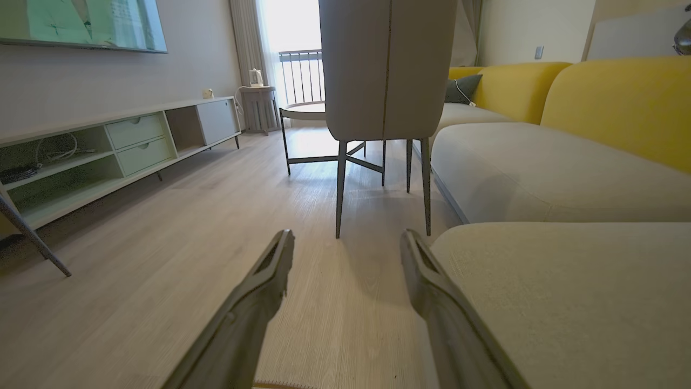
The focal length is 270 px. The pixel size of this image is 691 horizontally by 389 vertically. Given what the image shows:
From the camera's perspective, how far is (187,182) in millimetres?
1898

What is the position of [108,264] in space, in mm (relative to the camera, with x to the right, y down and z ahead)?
(-951, 289, 1040)

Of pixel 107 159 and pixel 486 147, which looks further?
pixel 107 159

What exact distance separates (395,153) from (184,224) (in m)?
1.578

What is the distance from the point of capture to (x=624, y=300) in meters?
0.290

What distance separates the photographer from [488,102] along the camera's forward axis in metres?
2.065

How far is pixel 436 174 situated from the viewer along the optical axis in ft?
5.038

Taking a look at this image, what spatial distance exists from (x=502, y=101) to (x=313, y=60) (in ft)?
8.776

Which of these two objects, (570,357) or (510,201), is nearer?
(570,357)

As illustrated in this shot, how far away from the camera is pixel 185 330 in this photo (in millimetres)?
731

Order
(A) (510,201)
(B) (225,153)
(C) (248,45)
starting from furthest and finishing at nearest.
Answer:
(C) (248,45), (B) (225,153), (A) (510,201)

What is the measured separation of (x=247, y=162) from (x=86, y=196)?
1.110 m

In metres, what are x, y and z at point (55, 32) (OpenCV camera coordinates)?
(-1.718, -0.956, 1.470)

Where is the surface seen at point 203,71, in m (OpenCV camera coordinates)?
(-1.523, -1.324, 2.834)

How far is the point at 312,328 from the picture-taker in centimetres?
71.2

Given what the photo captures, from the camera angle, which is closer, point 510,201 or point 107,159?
point 510,201

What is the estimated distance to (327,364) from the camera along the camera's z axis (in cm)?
61.6

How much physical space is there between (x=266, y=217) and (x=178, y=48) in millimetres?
2256

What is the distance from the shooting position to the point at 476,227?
0.495m

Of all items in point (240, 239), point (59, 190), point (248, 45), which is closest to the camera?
point (240, 239)

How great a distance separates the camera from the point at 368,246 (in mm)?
1042

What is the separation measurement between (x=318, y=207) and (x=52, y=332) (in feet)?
3.391

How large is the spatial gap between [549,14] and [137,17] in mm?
3202
